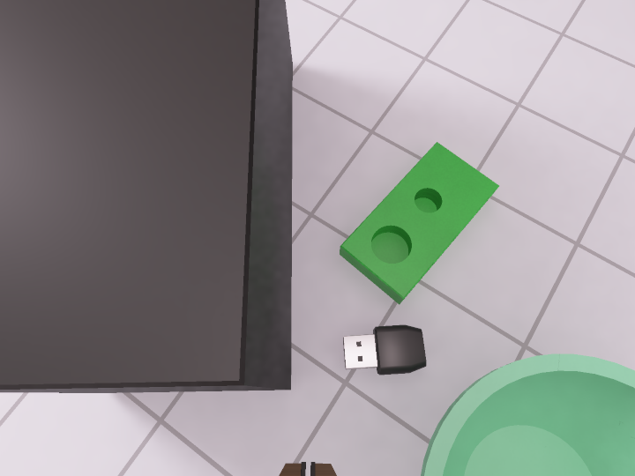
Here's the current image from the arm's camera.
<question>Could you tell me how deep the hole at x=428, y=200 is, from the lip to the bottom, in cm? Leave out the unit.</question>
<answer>1</answer>
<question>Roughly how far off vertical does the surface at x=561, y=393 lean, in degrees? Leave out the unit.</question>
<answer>26</answer>
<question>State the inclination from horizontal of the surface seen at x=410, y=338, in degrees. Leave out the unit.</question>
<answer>8</answer>
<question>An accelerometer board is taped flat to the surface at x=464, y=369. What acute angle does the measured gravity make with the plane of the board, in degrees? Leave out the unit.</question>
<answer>90</answer>
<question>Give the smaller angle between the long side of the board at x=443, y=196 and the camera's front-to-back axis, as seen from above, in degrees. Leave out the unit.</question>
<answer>47</answer>
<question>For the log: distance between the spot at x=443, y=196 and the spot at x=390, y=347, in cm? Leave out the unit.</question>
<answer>6</answer>
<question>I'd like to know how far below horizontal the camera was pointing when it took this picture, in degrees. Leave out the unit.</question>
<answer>70</answer>
